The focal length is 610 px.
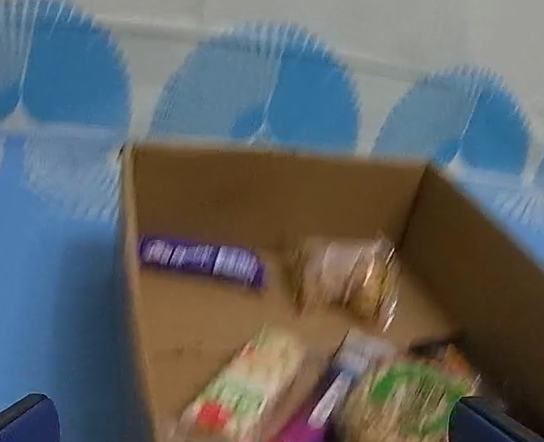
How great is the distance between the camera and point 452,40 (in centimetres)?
81.0

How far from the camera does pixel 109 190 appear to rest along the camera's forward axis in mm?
664

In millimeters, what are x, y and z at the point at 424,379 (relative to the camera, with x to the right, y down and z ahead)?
(97, 100, 365)

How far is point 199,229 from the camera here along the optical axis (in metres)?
0.528

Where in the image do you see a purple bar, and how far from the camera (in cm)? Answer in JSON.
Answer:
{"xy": [203, 259], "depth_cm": 49.3}

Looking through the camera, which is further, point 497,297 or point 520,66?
point 520,66

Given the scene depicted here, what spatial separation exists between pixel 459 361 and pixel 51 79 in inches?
21.53

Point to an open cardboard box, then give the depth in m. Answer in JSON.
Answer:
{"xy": [518, 274], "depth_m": 0.430}

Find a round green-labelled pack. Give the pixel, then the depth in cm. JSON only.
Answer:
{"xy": [409, 405], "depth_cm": 34.8}

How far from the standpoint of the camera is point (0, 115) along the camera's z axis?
2.189ft

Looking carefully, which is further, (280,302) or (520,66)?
(520,66)

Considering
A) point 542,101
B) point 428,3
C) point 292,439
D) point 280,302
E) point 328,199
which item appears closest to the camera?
point 292,439

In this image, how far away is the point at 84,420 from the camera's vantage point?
0.380 m

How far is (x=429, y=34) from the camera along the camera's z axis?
0.797 m

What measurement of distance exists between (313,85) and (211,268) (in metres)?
0.370

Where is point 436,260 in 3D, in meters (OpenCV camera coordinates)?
(0.151, 0.035, 0.536)

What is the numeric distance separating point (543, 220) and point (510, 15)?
0.309 metres

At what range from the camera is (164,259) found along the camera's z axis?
1.615 feet

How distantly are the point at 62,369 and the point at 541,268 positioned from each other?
0.360 metres

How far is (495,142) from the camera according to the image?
880 mm
